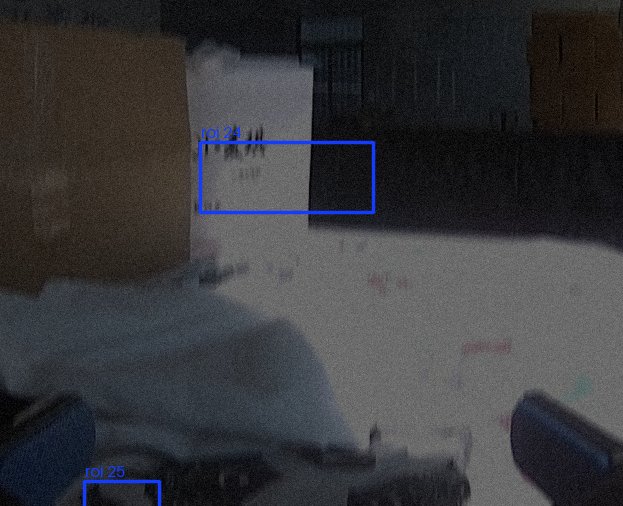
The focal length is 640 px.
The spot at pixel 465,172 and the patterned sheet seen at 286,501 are 164 cm apart.
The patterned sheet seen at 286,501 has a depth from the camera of 26 cm.
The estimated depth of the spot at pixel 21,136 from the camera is 56 cm.
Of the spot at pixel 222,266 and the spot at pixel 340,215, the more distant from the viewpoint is the spot at pixel 340,215.
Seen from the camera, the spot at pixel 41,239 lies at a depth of 60 cm.
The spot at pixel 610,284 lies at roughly 53 cm from the camera.
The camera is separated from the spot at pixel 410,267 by 66 cm.
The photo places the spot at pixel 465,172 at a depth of 181 cm.
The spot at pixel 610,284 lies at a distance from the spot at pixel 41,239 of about 53 cm.
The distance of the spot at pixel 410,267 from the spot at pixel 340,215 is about 135 cm.
